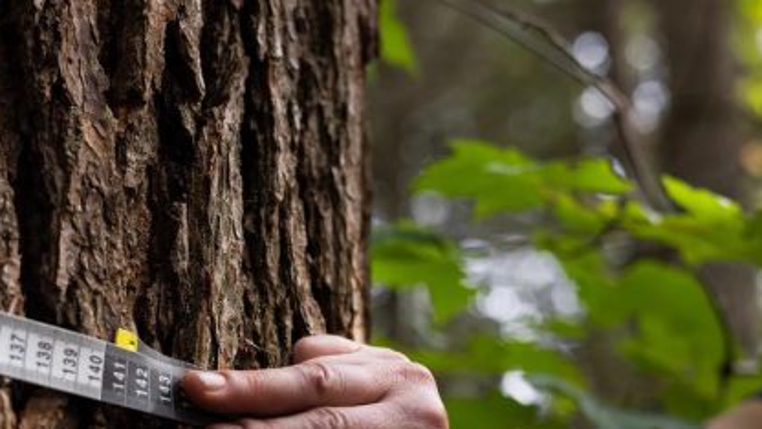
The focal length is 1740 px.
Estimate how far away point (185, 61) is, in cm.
68.0
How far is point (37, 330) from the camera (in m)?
0.625
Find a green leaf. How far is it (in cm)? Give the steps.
Location: (515, 178)
Opposite edges: (420, 176), (631, 184)
Span in pixels = √((631 − 420)² + (184 − 176)²) = 211 px
Real span ≈ 10.7 cm
Distance = focal length × real span ÷ span in pixels = 1740 × 10.7 ÷ 211 = 88.2 cm
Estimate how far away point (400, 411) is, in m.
0.685
